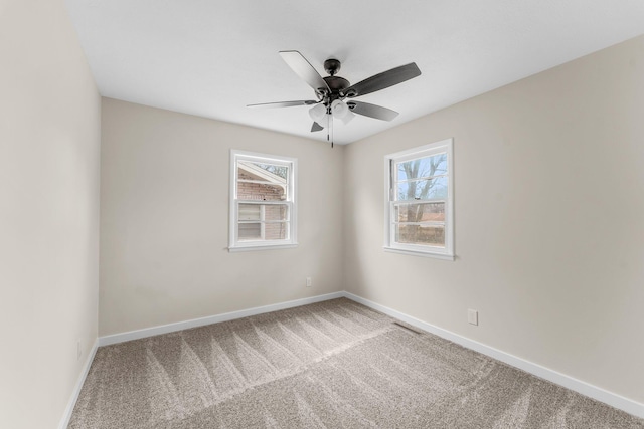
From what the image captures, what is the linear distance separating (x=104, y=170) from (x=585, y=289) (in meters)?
4.42

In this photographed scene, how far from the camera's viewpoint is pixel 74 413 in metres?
1.87

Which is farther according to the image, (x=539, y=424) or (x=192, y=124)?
(x=192, y=124)

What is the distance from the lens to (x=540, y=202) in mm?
2342

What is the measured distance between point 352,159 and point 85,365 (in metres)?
3.91

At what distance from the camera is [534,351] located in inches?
93.1

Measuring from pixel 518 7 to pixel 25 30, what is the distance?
99.5 inches

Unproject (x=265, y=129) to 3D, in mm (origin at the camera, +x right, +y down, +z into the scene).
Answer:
(-787, -1185, 3830)

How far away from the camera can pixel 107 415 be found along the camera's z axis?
186 cm

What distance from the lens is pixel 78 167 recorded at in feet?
6.73

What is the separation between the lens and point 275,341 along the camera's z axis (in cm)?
296

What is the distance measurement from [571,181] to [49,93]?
350 cm

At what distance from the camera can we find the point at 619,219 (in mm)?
1950

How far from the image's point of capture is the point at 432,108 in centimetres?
309

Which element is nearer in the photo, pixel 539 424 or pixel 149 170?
pixel 539 424

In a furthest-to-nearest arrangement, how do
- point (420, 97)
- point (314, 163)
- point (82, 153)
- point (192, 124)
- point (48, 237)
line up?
1. point (314, 163)
2. point (192, 124)
3. point (420, 97)
4. point (82, 153)
5. point (48, 237)

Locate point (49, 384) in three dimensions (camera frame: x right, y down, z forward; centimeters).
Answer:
(-147, 92, 150)

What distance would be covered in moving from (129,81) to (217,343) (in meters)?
2.68

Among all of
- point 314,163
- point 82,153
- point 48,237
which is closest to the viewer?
point 48,237

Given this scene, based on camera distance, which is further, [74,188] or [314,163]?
[314,163]

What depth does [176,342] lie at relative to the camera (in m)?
2.91

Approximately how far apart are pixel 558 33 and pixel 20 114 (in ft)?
9.98

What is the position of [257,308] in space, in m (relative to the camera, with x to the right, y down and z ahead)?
(-0.87, 1.27, 3.72)
